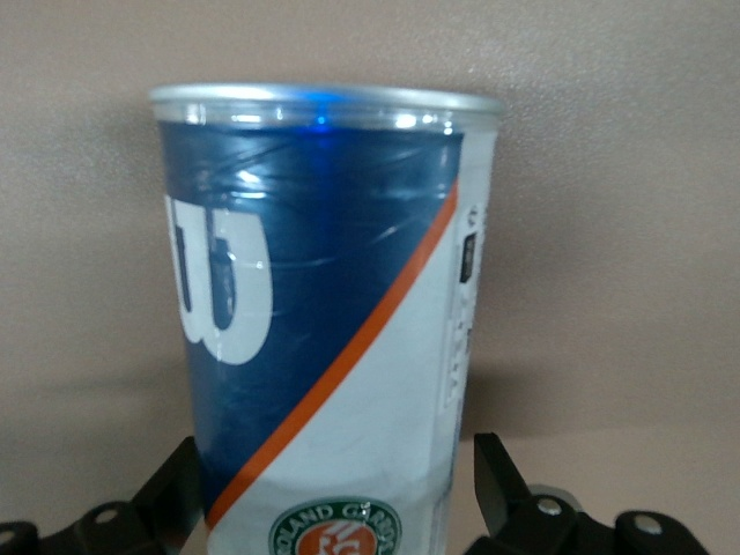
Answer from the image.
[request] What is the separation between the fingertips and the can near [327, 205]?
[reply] about 108 millimetres
